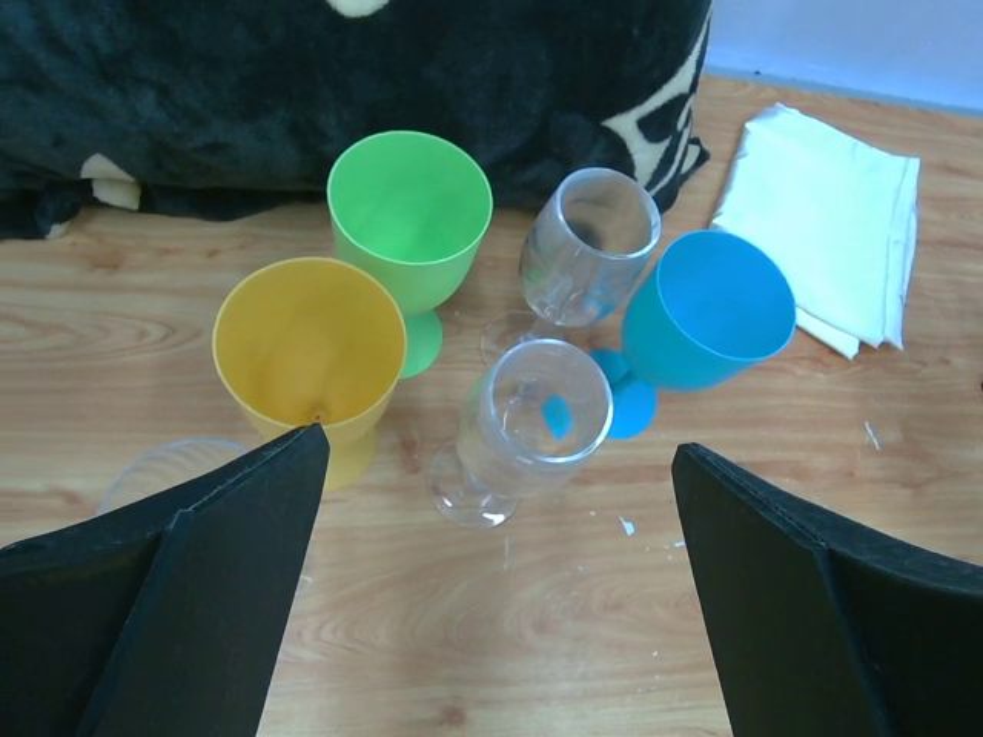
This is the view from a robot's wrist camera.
To put the yellow cup @ 309,337 on the opposite side of the blue cup @ 711,313 in the camera's view, should it be moved left or right? -> Right.
If the green cup @ 410,206 and the blue cup @ 711,313 traded places, would the blue cup @ 711,313 then be on the right or left of the green cup @ 410,206 in the photo? -> Left.
Counting pixel rows from the top of the image, which of the yellow cup @ 309,337 or the green cup @ 410,206 has the higher row index? -> The yellow cup.
A scanner reads this picture one horizontal line at a time, beginning with the bottom line. Which of the green cup @ 410,206 or the yellow cup @ 309,337 does it reach first? -> The yellow cup.
